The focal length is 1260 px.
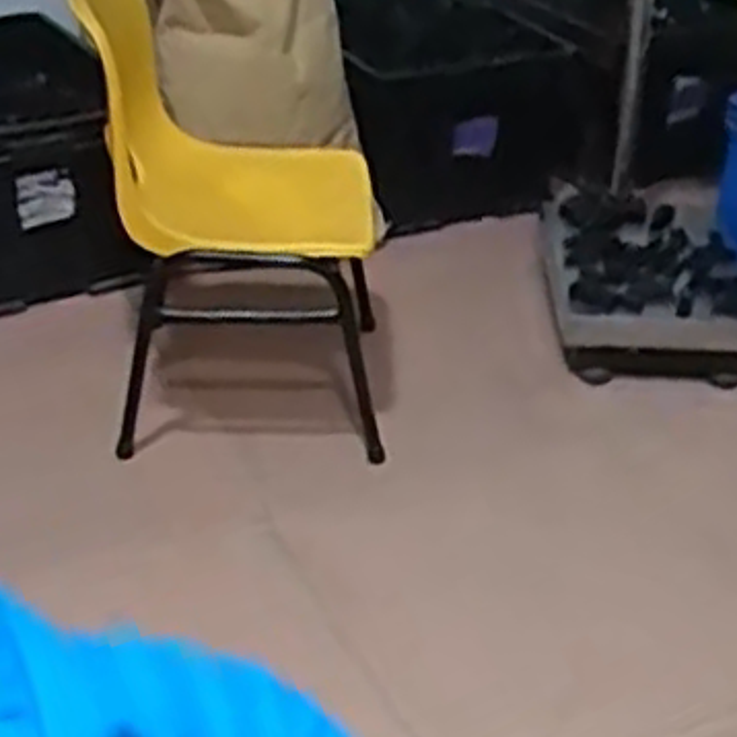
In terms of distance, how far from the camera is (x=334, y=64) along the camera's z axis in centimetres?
214.2

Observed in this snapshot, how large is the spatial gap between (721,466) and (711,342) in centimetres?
24.5

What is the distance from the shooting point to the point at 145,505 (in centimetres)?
171.1

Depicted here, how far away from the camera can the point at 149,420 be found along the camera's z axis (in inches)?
70.67

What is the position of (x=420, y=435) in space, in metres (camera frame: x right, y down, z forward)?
(0.076, 0.097, 1.839)

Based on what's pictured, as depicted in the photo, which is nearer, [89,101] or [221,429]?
[221,429]

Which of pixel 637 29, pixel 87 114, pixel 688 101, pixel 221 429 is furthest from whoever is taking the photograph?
pixel 688 101

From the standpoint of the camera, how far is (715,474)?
5.715ft

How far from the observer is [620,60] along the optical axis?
2347 millimetres

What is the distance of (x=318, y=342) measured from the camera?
2.039m

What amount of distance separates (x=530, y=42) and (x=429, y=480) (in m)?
0.983

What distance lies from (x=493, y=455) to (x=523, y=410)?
16.4 cm

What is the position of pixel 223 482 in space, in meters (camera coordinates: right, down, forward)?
(-0.199, 0.156, 1.712)

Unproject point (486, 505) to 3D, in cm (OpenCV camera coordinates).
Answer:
(15.3, 17.8, 164.6)

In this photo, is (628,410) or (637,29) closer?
(628,410)

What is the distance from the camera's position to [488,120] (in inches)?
92.29

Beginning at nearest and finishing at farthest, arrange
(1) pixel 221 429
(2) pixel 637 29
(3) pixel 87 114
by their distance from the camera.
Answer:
1. (1) pixel 221 429
2. (3) pixel 87 114
3. (2) pixel 637 29

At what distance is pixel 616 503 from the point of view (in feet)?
5.531

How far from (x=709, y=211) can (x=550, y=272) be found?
12.95 inches

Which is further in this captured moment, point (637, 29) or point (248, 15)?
point (637, 29)

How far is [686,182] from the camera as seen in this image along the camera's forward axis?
2.505 m

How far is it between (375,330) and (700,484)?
0.609m

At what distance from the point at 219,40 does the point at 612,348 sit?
822mm
